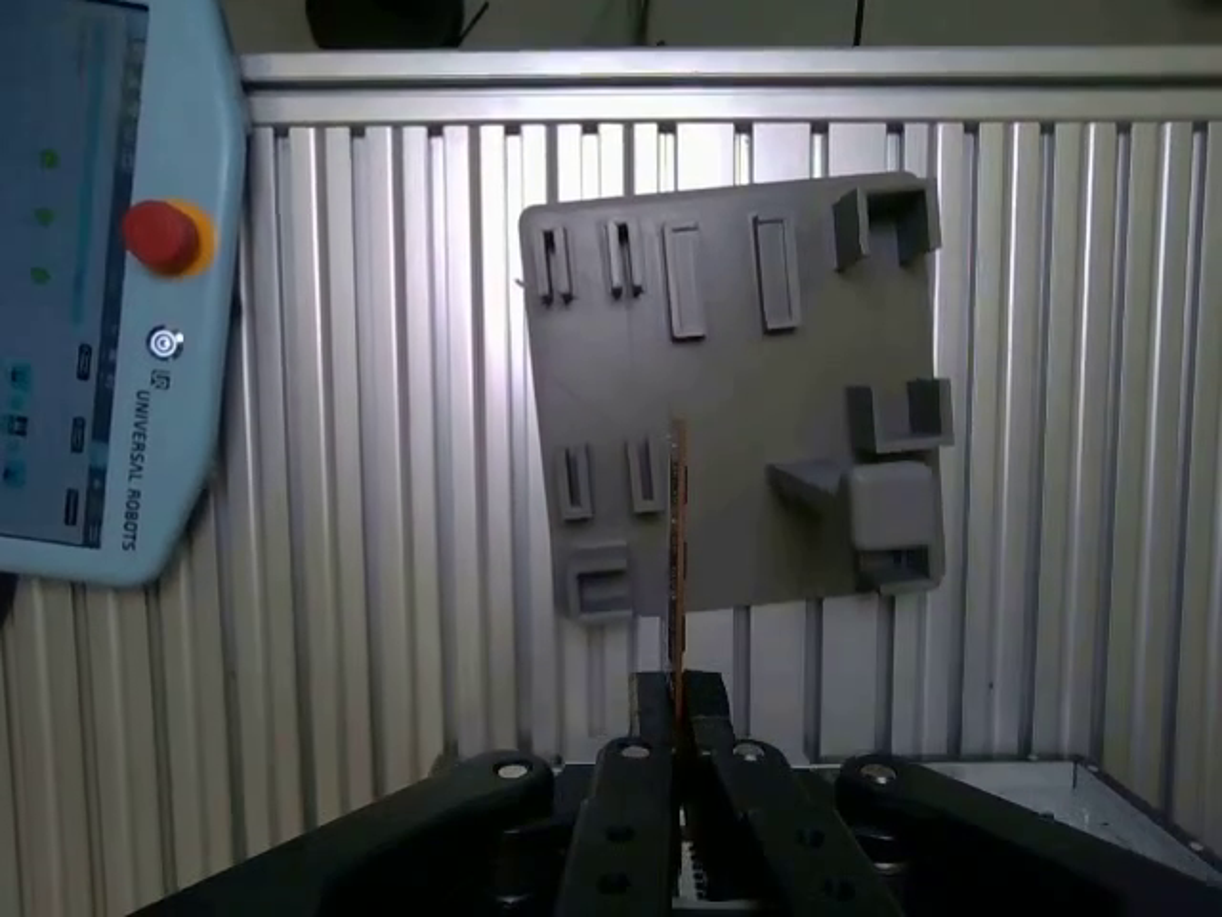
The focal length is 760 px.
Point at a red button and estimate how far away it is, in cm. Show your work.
Position in the image: (159, 234)
Edge pixels: (138, 259), (184, 213)
Size in the image = sqrt((184 - 138)^2 + (259 - 213)^2) = 65 px
Physical size ≈ 2.9 cm
Depth = focal length * physical size / size in the image = 760 * 2.9 / 65 = 33.9 cm
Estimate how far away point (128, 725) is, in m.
0.410
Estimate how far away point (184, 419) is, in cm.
36.3
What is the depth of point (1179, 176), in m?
0.389
